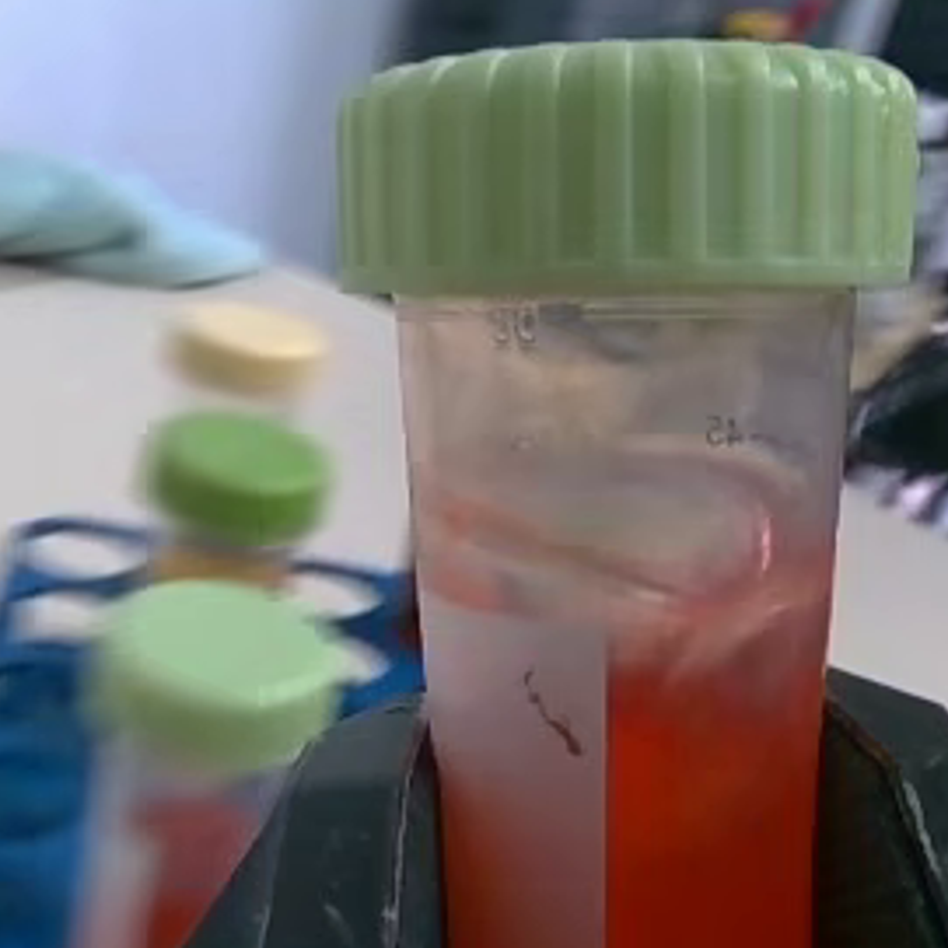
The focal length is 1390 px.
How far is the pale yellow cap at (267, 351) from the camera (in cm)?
31.5
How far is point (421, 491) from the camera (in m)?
0.081
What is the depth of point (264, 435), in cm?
26.5
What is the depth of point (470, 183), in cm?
6.9
